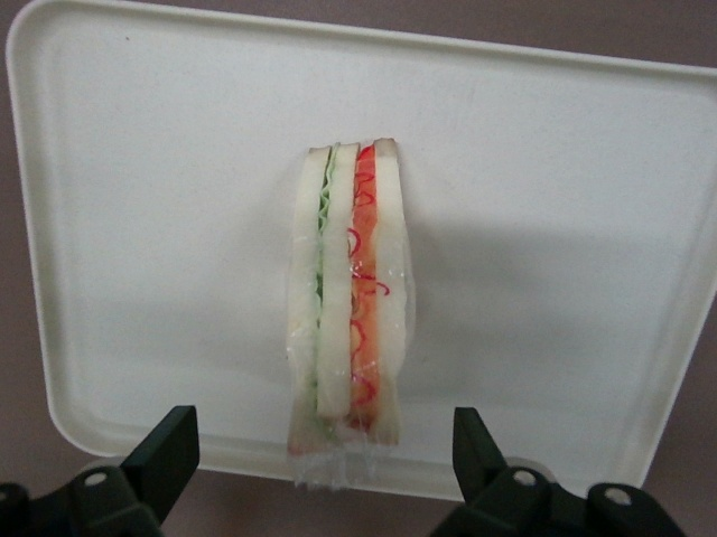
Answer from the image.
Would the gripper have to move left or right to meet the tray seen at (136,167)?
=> left
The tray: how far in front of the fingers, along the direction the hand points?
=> 3.6 inches
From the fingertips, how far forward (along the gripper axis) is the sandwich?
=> 0.9 inches
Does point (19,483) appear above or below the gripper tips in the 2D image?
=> below
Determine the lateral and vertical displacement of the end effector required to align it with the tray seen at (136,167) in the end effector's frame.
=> 4.4 inches to the left and 3.8 inches up
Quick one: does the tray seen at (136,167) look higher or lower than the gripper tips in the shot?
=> higher
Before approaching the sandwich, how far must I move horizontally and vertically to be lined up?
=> 0.2 inches to the right and 1.5 inches up
